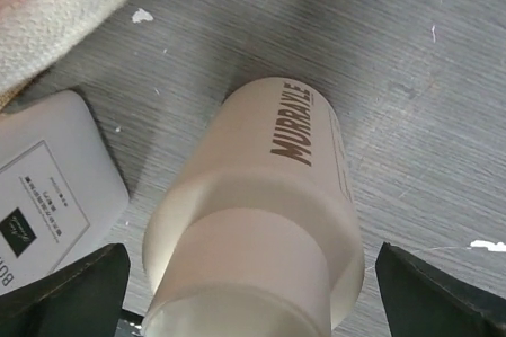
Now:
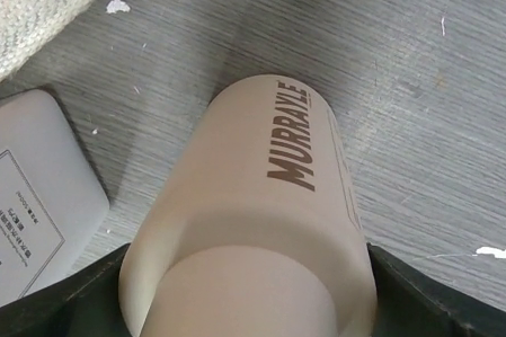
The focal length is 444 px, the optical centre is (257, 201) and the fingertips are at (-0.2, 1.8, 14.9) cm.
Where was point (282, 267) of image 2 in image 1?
[281, 226]
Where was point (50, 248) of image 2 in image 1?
[77, 230]
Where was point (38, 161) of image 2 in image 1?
[68, 153]
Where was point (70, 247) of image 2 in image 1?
[94, 232]
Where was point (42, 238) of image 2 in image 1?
[71, 220]
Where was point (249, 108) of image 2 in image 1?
[257, 103]
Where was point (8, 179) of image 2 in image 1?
[43, 166]
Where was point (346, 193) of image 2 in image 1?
[340, 171]
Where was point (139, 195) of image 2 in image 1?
[156, 189]
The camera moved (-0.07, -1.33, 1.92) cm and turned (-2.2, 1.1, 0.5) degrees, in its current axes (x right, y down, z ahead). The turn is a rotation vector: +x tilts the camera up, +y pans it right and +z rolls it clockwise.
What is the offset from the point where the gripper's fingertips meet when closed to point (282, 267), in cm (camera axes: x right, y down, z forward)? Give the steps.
Same point in image 1: (281, 226)
Lens distortion: small
Without the rotation = (281, 226) rotated by (2.2, -1.1, -0.5) degrees = (273, 209)
Disparity in y = 209 − 267 = -58 px
Pixels from centre = 209 − 201 = 8 px
Depth = (focal length × move down − pixels from centre × move ahead) / disparity = (444 × (-1.33) − 8 × 1.92) / (-58) = (-590.52 − 15.36) / (-58) = -605.88 / (-58) = 10.4 cm
Right of the camera = (x − centre x) × depth / focal length = (282 − 257) × 10.4 / 444 = 0.6 cm
Down from the camera = (y − centre y) × depth / focal length = (267 − 201) × 10.4 / 444 = 1.5 cm
From the fingertips = (right, down, depth) − fingertips = (0.6, 1.5, 10.4) − (-0.2, 1.8, 14.9) = (0.8, -0.3, -4.5) cm
Between the fingers? no
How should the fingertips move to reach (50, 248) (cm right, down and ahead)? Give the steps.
Same point in image 1: (77, 230)
Lens distortion: small
Without the rotation = (77, 230) rotated by (2.2, -1.1, -0.5) degrees = (68, 215)
Disparity in y = 215 − 248 = -33 px
Pixels from centre = 215 − 201 = 14 px
Depth = (focal length × move down − pixels from centre × move ahead) / disparity = (444 × (-1.33) − 14 × 1.92) / (-33) = (-590.52 − 26.88) / (-33) = -617.4 / (-33) = 18.7 cm
Right of the camera = (x − centre x) × depth / focal length = (50 − 257) × 18.7 / 444 = -8.7 cm
Down from the camera = (y − centre y) × depth / focal length = (248 − 201) × 18.7 / 444 = 2.0 cm
From the fingertips = (right, down, depth) − fingertips = (-8.7, 2.0, 18.7) − (-0.2, 1.8, 14.9) = (-8.5, 0.2, 3.8) cm
Between the fingers? no
